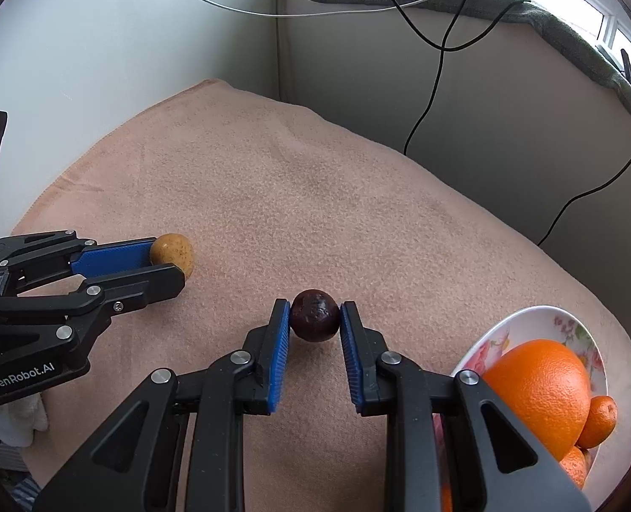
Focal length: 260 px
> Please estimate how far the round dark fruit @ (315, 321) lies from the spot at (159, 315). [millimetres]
roughly 97 mm
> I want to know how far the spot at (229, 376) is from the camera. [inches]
It's roughly 2.8 in from the lens.
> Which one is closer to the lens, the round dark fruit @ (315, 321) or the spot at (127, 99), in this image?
Pretty sure it's the round dark fruit @ (315, 321).
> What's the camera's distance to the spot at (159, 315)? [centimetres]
I'd estimate 13.6 cm.
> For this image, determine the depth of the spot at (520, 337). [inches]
It's about 4.2 in away.
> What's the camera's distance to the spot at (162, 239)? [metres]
About 0.127 m from the camera.
